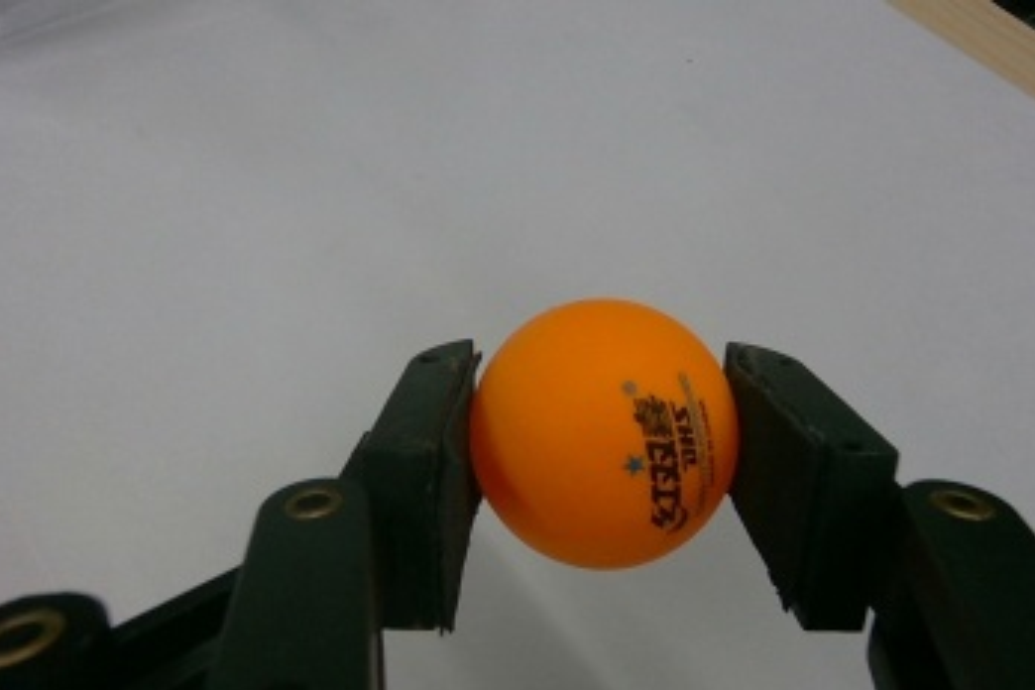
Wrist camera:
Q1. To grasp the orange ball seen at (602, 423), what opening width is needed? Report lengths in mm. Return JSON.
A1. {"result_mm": 34}

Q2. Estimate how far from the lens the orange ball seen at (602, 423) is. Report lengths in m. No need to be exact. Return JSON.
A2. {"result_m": 0.07}

